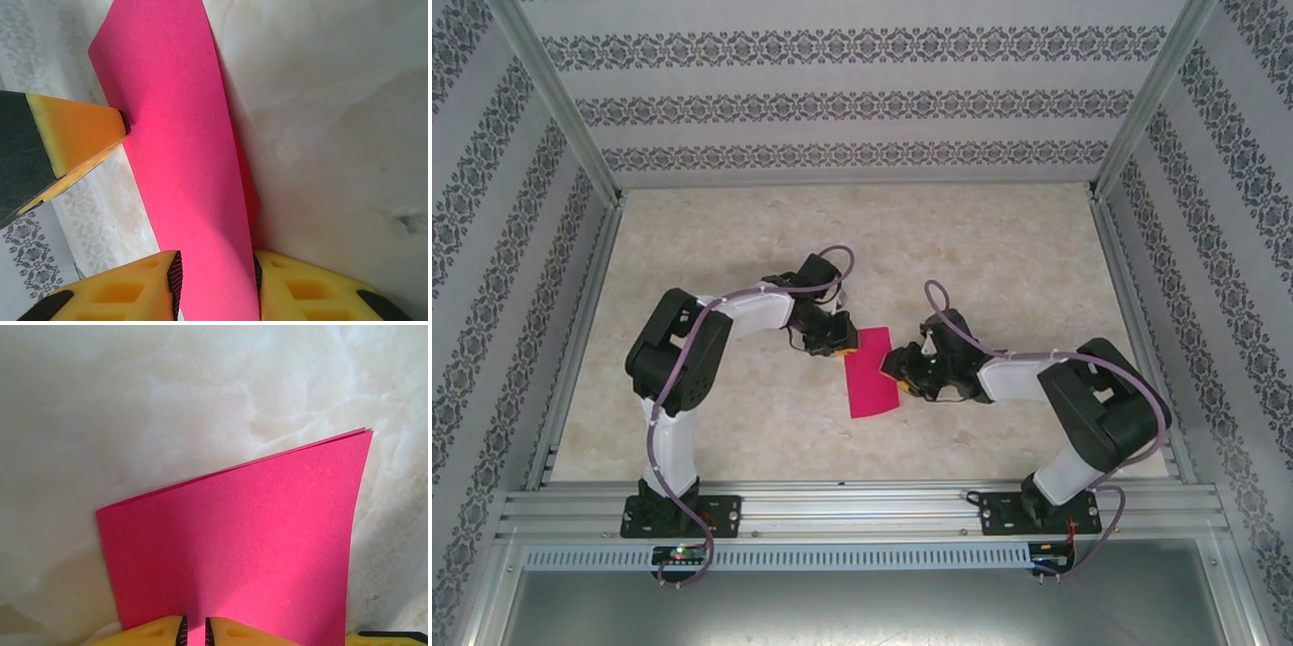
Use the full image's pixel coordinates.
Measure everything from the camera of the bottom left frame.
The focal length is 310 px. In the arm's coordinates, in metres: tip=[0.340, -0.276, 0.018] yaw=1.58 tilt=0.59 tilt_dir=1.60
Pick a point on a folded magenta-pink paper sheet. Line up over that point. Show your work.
Folded magenta-pink paper sheet: at (238, 555)
Spot straight below the gripper: (193, 628)
Offset right in the picture ≈ 0.015 m
Offset up in the picture ≈ 0.021 m
Picture right, in the arm's axes = (cos(yaw), sin(yaw)) = (cos(1.58), sin(1.58)) = (-0.009, 1.000)
Picture up, in the arm's axes = (-sin(yaw), cos(yaw)) = (-1.000, -0.009)
Move = offset right × picture right + offset up × picture up = 0.015 × (-0.009, 1.000) + 0.021 × (-1.000, -0.009) = (-0.021, 0.015) m
Goal = tip + move = (0.340, -0.276) + (-0.021, 0.015) = (0.319, -0.261) m
Length of the move = √((-0.021)² + 0.015²) = 0.026 m
Already lined up (within 0.02 m)? 0.026 ≥ 0.02, so no
